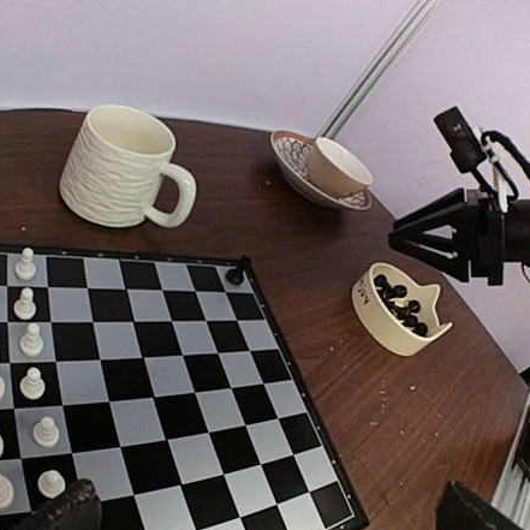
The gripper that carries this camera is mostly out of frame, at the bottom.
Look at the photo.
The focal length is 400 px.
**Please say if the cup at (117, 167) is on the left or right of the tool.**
left

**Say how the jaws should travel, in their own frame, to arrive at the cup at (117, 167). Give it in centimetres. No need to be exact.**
13 left, then 6 up, then 27 forward

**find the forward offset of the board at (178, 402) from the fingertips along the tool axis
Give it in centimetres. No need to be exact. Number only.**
16

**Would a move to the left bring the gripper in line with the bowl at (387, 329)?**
No.

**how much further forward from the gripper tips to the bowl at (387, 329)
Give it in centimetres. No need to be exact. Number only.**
35

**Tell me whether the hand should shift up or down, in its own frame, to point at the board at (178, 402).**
down

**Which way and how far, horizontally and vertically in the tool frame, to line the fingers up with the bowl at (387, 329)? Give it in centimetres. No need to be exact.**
14 right, then 14 down

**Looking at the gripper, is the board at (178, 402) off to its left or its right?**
left

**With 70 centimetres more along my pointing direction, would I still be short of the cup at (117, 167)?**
No.

